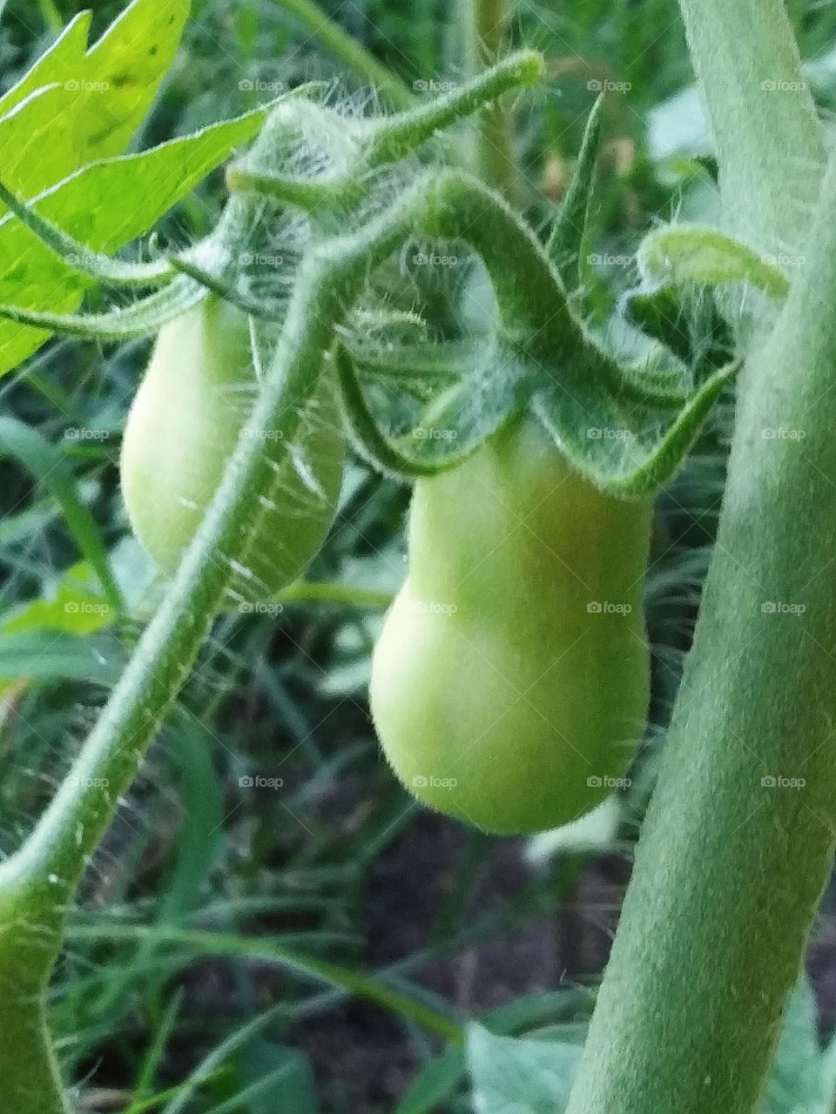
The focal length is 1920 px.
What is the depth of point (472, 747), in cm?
16.7
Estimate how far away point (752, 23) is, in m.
0.172
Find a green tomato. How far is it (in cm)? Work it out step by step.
Pixel: (514, 640)
Endpoints: (501, 830), (530, 419)
Size in the image = √((530 - 501)² + (830 - 419)²) = 412 px
Actual size ≈ 3.6 cm
Distance from the camera = focal length × actual size / size in the image = 1920 × 3.6 / 412 = 16.8 cm
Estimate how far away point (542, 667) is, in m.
0.166
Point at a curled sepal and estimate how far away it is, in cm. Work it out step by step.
Pixel: (625, 434)
Endpoints: (554, 439), (699, 428)
Size in the image = √((699 - 554)² + (439 - 428)²) = 145 px
Actual size ≈ 1.2 cm
Distance from the camera = focal length × actual size / size in the image = 1920 × 1.2 / 145 = 15.9 cm
